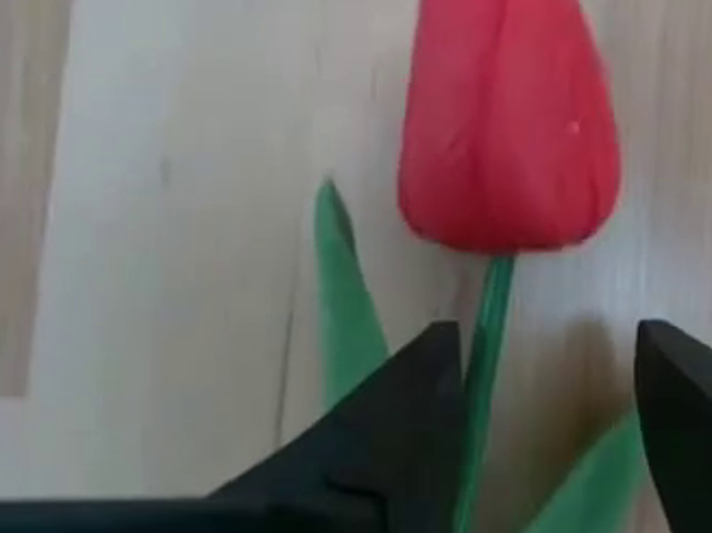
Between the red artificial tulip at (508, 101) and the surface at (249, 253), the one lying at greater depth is the surface at (249, 253).
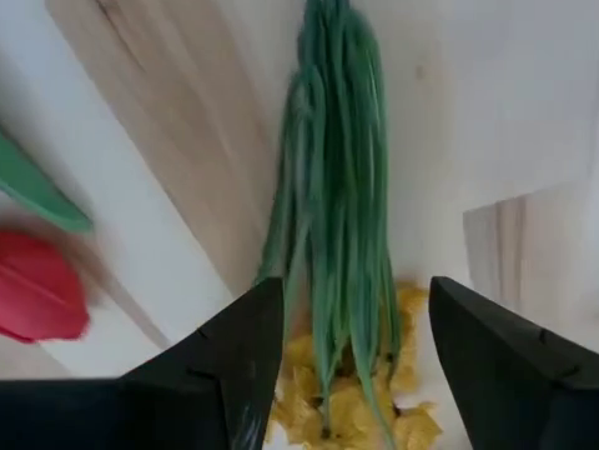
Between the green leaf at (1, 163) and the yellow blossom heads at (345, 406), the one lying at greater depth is the yellow blossom heads.
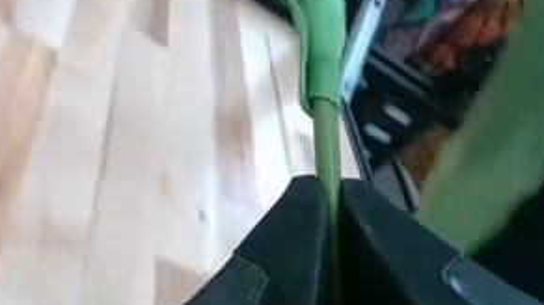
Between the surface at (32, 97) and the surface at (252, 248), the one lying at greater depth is the surface at (32, 97).
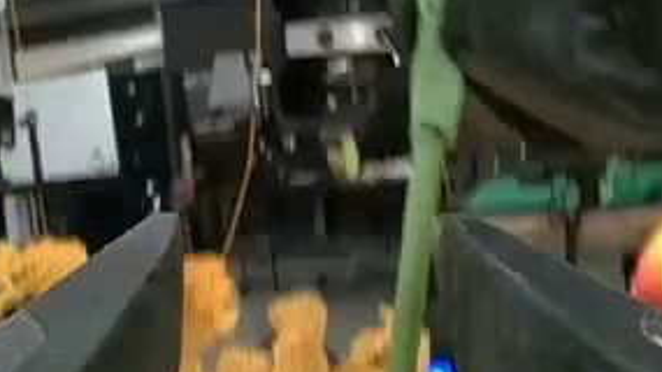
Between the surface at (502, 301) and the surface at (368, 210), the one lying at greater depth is the surface at (368, 210).
